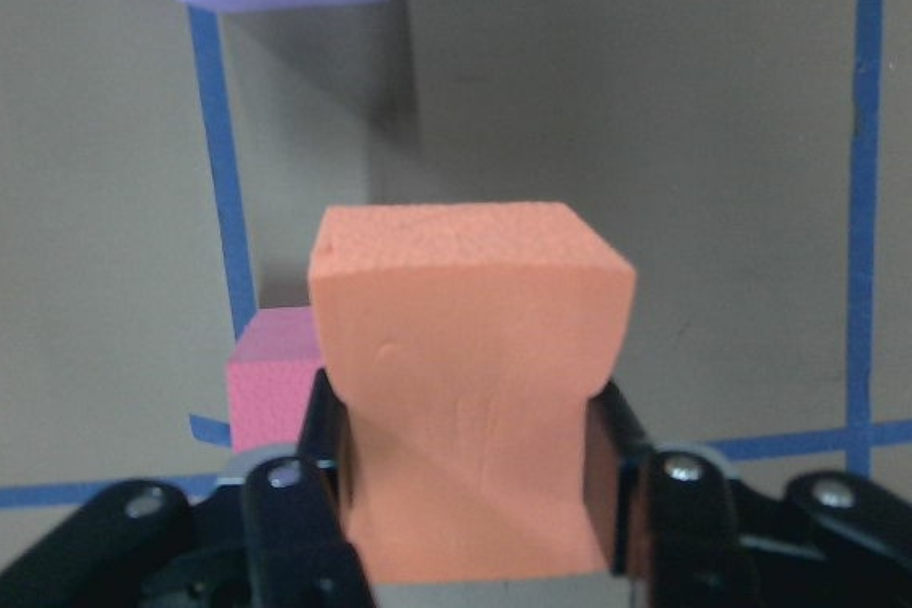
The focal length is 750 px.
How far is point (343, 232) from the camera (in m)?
0.152
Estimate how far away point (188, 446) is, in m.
0.305
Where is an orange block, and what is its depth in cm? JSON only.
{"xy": [470, 319], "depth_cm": 13.4}
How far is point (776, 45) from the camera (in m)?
0.272
